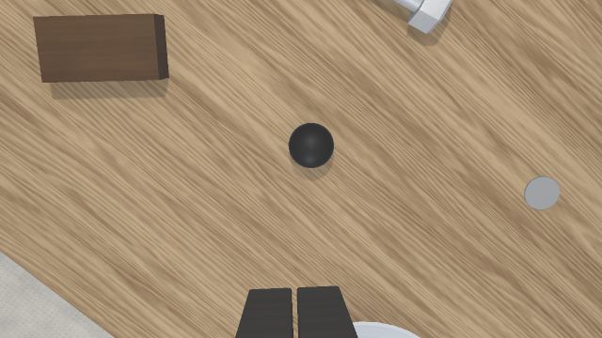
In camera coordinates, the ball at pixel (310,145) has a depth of 34.9cm.
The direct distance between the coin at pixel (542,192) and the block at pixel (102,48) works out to 32.8cm.
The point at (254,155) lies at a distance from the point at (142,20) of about 12.0cm.
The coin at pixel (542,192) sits 38.3cm from the camera.
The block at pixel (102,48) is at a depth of 34.4cm.
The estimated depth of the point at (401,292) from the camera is 40.7cm.
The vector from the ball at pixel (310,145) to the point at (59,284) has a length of 23.5cm.
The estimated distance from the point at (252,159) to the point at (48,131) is 15.2cm.
